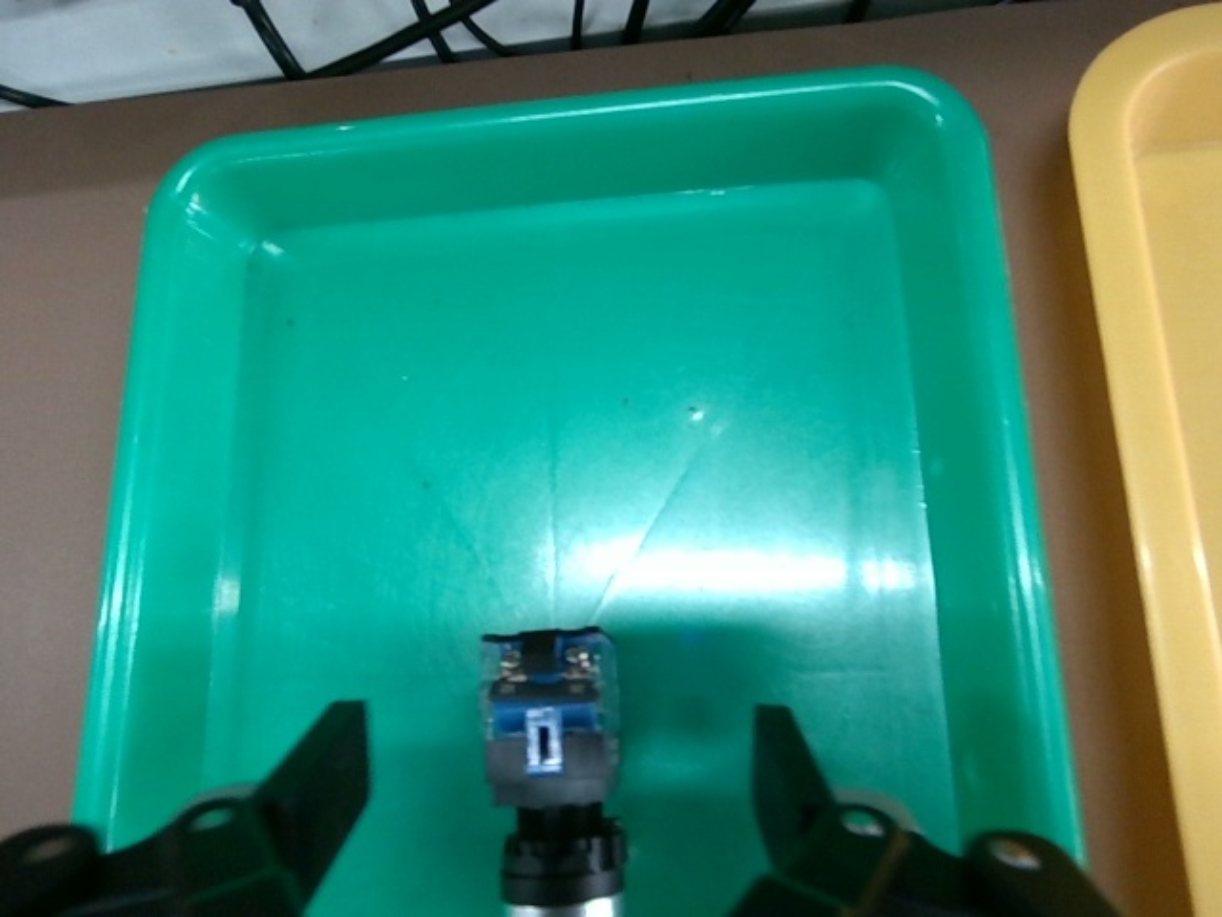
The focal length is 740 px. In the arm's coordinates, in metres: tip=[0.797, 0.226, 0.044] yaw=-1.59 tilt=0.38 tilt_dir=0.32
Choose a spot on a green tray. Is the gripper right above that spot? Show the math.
Green tray: at (652, 367)
Going straight down, the gripper lands at: (574, 726)
Offset right in the image ≈ 0.018 m
Offset up in the image ≈ 0.100 m
Image right, in the arm's axes = (cos(yaw), sin(yaw)) = (cos(-1.59), sin(-1.59)) = (-0.019, -1.000)
Image up, in the arm's axes = (-sin(yaw), cos(yaw)) = (1.000, -0.019)
Move = offset right * image right + offset up * image up = 0.018 * (-0.019, -1.000) + 0.100 * (1.000, -0.019) = (0.100, -0.020) m
Target = tip + move = (0.797, 0.226) + (0.100, -0.020) = (0.897, 0.206) m
Distance to move = sqrt(0.100^2 + (-0.020)^2) = 0.102 m
Lined up (within 0.02 m)? 0.102 >= 0.02, so no
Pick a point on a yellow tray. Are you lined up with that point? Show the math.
Yellow tray: at (1148, 106)
Going straight down, the gripper lands at: (574, 726)
Offset right in the image ≈ 0.161 m
Offset up in the image ≈ 0.162 m
Image right, in the arm's axes = (cos(yaw), sin(yaw)) = (cos(-1.59), sin(-1.59)) = (-0.019, -1.000)
Image up, in the arm's axes = (-sin(yaw), cos(yaw)) = (1.000, -0.019)
Move = offset right * image right + offset up * image up = 0.161 * (-0.019, -1.000) + 0.162 * (1.000, -0.019) = (0.159, -0.164) m
Target = tip + move = (0.797, 0.226) + (0.159, -0.164) = (0.956, 0.062) m
Distance to move = sqrt(0.159^2 + (-0.164)^2) = 0.228 m
Lined up (within 0.02 m)? 0.228 >= 0.02, so no
